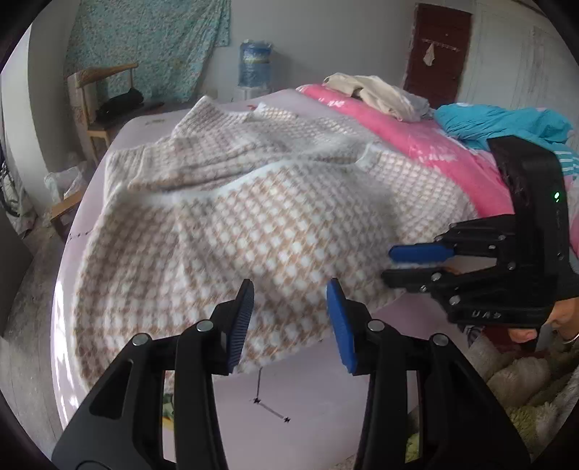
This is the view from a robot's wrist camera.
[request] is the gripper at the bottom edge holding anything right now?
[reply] No, its two dark fingers are open with nothing between them.
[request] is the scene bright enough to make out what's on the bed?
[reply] Yes, the room is evenly lit and the items on the bed are easy to see.
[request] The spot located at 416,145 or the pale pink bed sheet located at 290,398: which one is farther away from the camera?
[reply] The spot located at 416,145.
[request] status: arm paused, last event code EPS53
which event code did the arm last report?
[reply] The last event code reported was EPS53.
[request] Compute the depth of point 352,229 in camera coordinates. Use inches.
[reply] About 6.9 inches.
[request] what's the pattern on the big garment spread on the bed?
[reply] It has a checked pattern of pale patches and tan-brown flecked patches.
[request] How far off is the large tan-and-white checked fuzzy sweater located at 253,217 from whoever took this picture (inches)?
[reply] About 7.3 inches.
